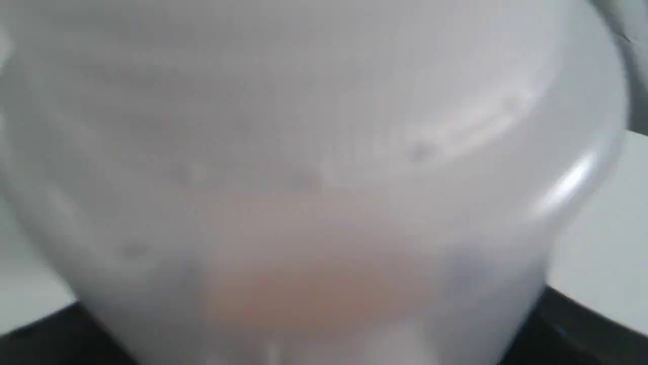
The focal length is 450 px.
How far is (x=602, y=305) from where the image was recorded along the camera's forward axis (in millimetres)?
295

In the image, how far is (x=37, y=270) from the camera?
11.88 inches

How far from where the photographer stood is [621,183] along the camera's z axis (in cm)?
35.5

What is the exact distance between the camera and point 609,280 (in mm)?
306

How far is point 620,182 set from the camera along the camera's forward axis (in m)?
0.35

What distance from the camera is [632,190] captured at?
351mm

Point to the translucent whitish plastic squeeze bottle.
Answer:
(324,167)

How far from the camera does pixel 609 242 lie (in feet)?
1.06

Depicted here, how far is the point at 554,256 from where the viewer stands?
1.035 feet

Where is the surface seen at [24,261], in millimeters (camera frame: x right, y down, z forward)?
(-202, 60, 306)
